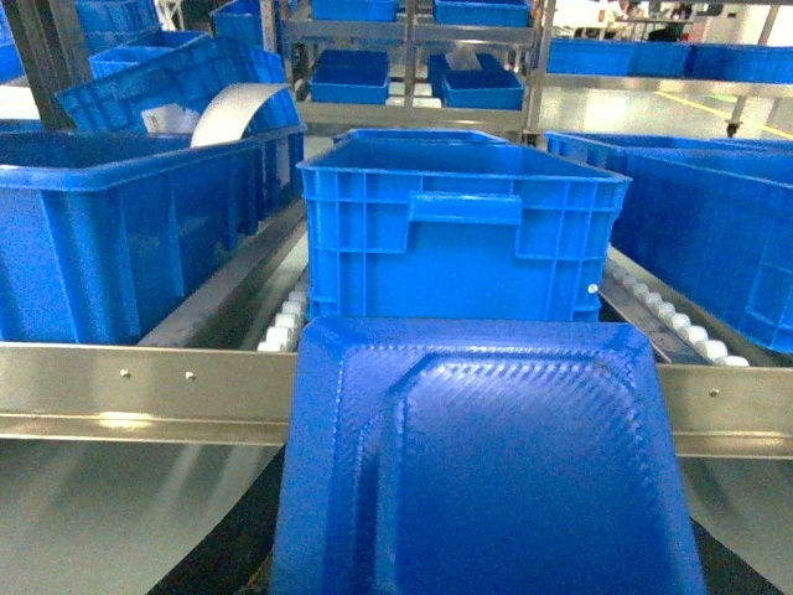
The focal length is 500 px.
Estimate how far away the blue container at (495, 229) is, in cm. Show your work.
Actual span ~ 29.0 cm
Edges: (309, 226), (610, 232)
Span in pixels = sqrt((610 - 309)**2 + (232 - 226)**2) = 301 px
Depth = focal length * actual span / span in pixels = 500 * 29.0 / 301 = 48.2 cm
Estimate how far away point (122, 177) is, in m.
0.410
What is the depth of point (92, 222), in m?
0.398
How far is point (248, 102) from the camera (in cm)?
77.2
